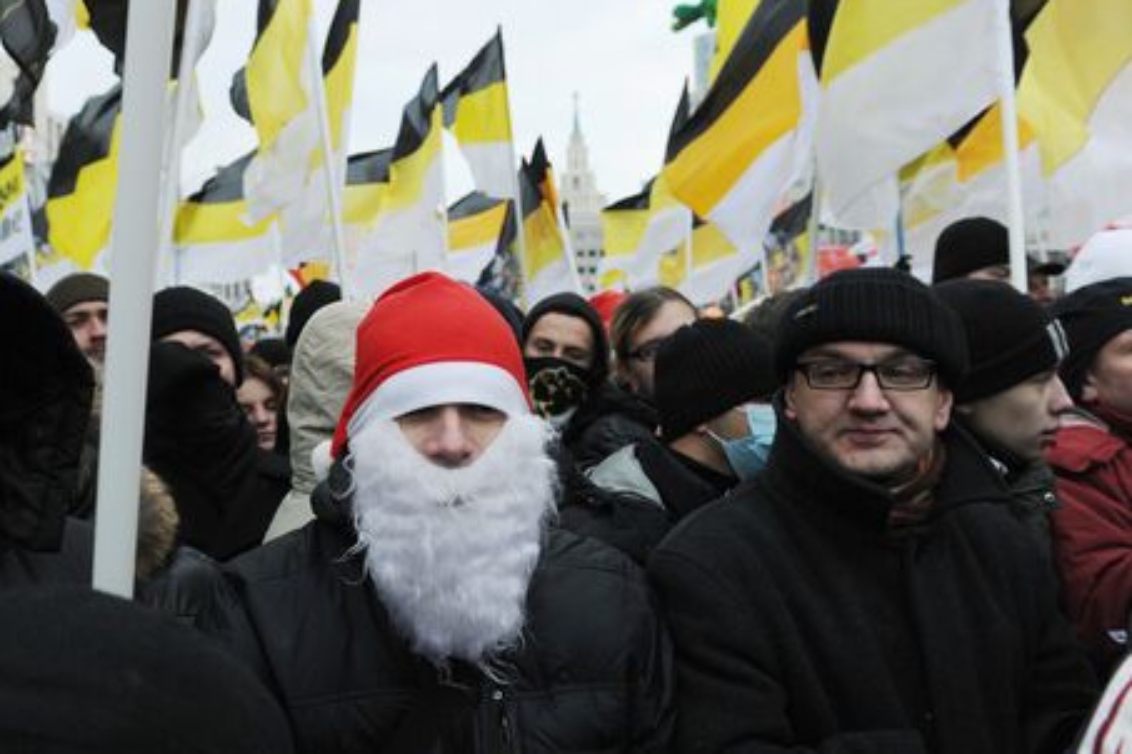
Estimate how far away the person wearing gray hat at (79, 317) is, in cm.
459.0
